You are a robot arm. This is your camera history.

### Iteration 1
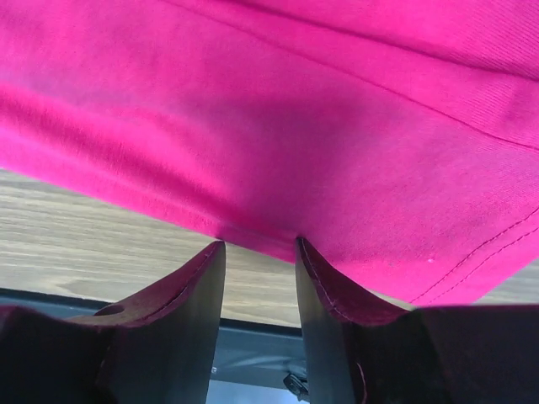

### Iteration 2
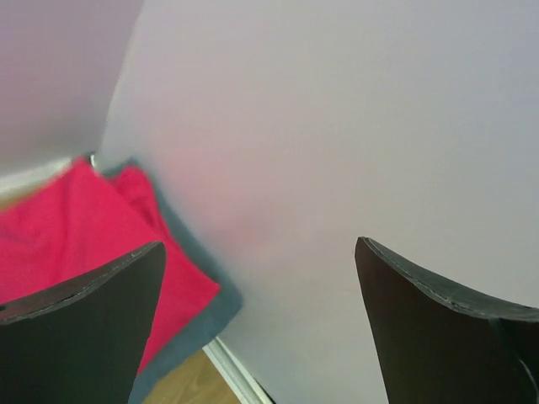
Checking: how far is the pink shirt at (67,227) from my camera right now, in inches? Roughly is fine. 12 inches.
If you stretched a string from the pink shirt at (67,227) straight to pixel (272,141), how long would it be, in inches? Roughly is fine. 8 inches.
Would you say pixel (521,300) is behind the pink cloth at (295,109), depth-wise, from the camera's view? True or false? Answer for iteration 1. True.
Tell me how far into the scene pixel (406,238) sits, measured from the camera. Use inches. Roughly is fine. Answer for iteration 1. 5 inches.
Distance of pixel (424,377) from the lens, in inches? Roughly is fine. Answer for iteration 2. 3 inches.
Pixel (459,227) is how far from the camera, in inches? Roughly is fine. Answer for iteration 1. 5 inches.
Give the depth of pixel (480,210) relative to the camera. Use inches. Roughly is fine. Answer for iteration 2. 8 inches.
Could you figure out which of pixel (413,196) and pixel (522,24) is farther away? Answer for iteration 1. Pixel (413,196).
